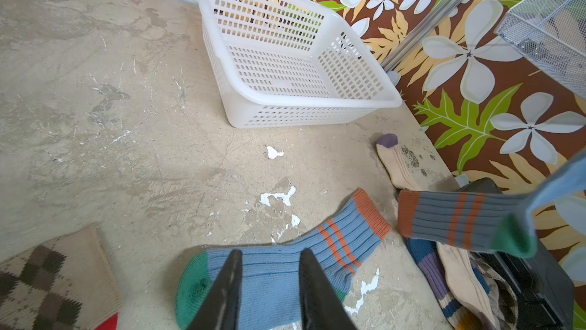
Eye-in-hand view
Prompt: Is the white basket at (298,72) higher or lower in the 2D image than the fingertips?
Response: higher

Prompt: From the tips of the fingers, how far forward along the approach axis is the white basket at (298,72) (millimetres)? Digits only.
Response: 435

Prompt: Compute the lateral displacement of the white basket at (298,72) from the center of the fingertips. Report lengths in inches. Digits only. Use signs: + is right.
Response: +2.2

